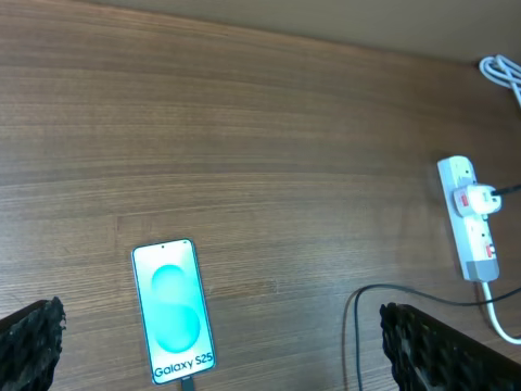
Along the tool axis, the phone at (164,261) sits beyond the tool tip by 250 millimeters.
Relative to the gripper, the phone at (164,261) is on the left.
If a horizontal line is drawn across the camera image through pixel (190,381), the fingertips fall above it.
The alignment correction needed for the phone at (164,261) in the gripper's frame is 72 millimeters to the left and 166 millimeters down.
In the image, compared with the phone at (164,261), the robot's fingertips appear lower.
